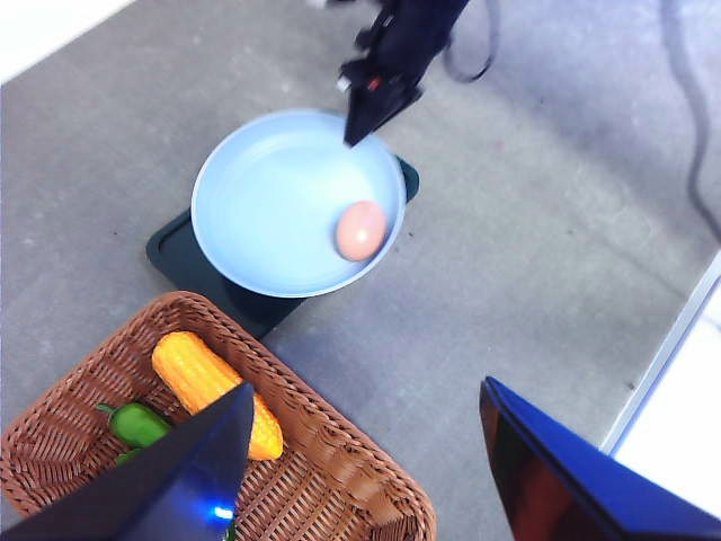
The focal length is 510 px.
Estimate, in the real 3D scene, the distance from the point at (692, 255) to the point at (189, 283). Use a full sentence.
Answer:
Between the point at (692, 255) and the point at (189, 283), the distance is 20.4 in.
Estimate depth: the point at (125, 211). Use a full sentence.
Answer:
In camera coordinates, the point at (125, 211) has a depth of 22.3 in.
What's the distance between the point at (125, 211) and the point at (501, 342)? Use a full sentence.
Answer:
distance from the point at (125, 211) to the point at (501, 342) is roughly 16.7 in
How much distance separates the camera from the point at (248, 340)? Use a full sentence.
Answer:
The distance from the camera to the point at (248, 340) comes out to 16.8 in.
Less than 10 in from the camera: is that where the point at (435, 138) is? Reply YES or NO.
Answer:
NO.
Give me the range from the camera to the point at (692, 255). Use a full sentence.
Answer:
The estimated depth of the point at (692, 255) from the camera is 21.2 in.
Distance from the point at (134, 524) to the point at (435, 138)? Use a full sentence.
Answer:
distance from the point at (435, 138) to the point at (134, 524) is roughly 23.0 in
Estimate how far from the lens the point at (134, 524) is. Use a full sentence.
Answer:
The point at (134, 524) lies at roughly 2.8 in from the camera.
